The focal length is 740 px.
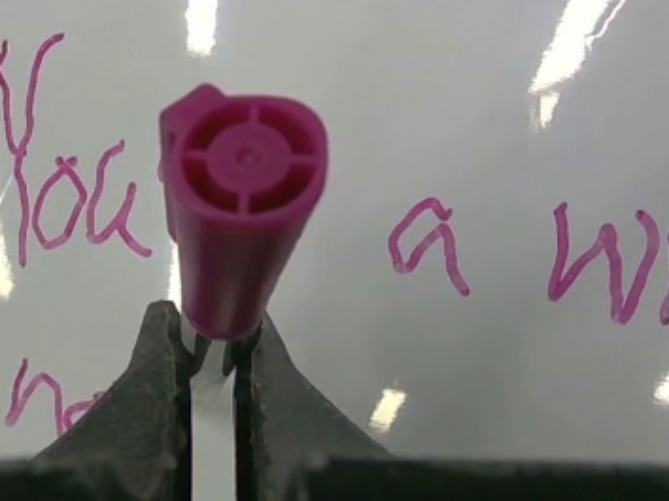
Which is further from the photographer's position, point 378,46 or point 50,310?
point 50,310

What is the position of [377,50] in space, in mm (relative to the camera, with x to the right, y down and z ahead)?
(10, -51, 189)

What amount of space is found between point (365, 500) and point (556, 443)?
0.547 ft

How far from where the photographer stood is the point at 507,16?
0.183 meters

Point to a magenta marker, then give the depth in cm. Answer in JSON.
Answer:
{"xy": [235, 222], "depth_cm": 6.4}

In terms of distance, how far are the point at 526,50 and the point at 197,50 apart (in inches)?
3.30

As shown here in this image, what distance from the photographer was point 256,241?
0.068m

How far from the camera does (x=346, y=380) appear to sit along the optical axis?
20.1 cm

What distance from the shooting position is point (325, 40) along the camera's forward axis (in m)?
0.191

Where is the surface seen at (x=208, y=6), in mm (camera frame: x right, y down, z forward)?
(-34, -66, 195)

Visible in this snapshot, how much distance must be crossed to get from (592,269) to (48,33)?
16.0 centimetres

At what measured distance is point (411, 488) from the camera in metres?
0.040

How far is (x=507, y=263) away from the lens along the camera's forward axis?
0.191m

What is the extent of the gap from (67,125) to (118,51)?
27mm

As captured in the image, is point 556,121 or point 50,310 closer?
point 556,121

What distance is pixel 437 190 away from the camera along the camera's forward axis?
0.191m

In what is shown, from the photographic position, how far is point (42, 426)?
0.220 metres

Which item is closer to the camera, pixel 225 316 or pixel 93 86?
pixel 225 316
